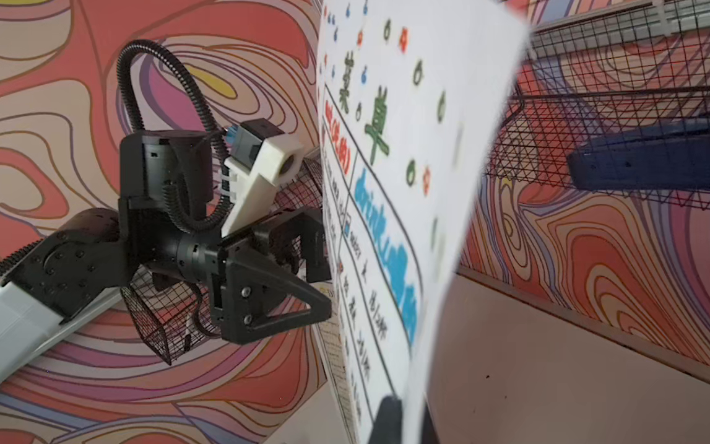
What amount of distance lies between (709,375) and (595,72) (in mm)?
416

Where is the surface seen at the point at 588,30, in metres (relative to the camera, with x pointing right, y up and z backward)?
(0.242, 0.185, -0.386)

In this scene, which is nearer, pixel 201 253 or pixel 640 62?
pixel 201 253

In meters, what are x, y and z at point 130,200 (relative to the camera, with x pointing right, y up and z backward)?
(-0.188, 0.020, -0.385)

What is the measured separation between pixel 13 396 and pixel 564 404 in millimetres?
839

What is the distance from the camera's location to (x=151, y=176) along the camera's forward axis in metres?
0.375

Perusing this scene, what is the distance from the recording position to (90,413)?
799 millimetres

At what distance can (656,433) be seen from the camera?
0.502 metres

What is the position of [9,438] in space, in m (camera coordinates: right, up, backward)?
(-0.526, -0.306, -0.756)

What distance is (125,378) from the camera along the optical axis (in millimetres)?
813

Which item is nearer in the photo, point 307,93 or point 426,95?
point 426,95

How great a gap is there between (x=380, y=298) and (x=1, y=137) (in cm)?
78.4

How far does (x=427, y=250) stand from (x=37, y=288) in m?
0.398

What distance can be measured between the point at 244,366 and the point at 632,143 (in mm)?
813

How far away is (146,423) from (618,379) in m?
0.800

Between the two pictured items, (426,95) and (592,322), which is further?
(592,322)

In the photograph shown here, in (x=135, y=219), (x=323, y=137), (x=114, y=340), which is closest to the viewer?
(x=323, y=137)

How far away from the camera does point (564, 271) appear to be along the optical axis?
70.2cm

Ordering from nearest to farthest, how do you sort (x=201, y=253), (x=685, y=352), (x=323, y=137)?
(x=323, y=137) → (x=201, y=253) → (x=685, y=352)

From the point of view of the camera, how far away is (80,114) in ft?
2.338

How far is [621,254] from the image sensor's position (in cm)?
57.8

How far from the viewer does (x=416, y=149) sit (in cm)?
9.6

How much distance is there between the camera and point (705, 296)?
49.9 centimetres
